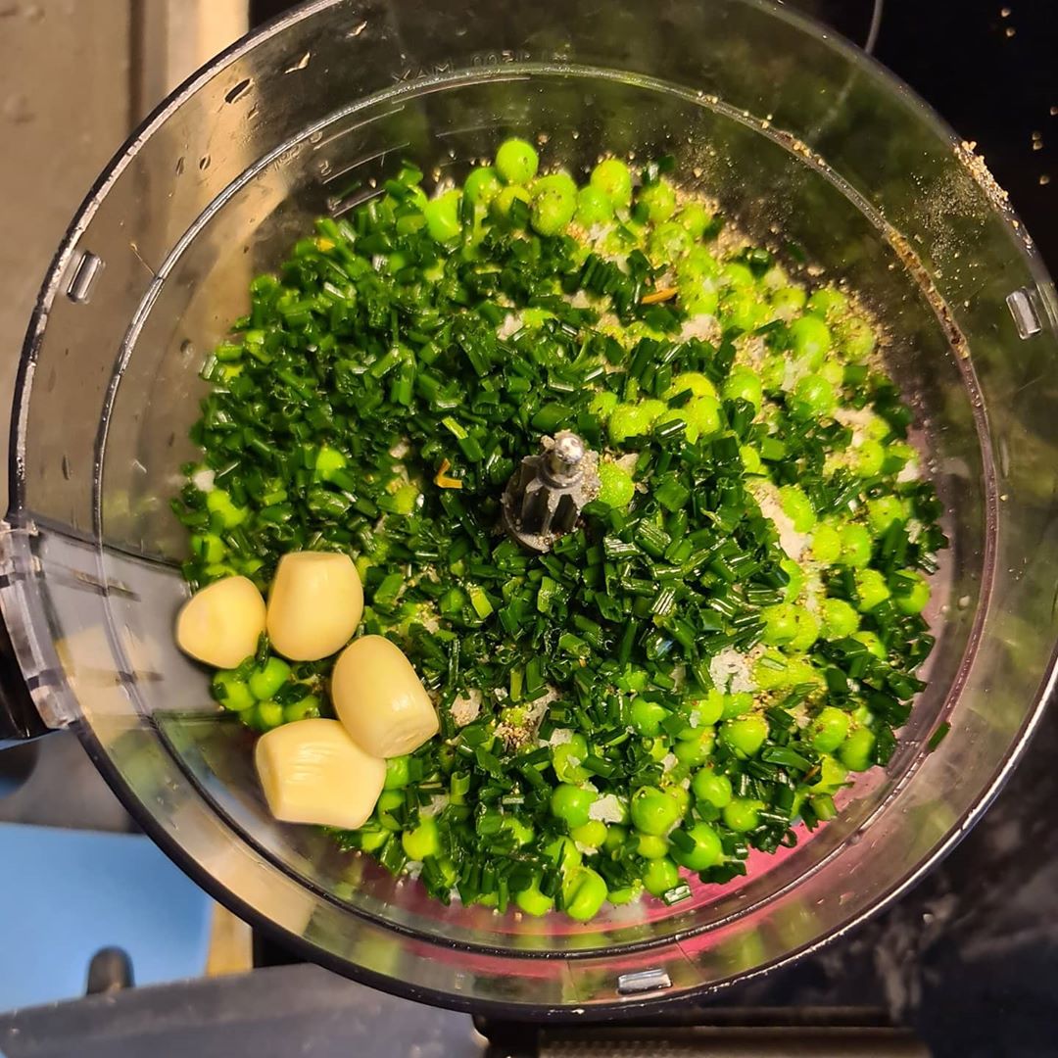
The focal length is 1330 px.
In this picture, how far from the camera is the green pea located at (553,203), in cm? 23.0 cm
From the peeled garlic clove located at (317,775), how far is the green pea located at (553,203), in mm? 104 mm
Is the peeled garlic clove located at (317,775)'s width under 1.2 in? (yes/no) Yes
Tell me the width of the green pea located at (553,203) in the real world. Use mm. 8 mm
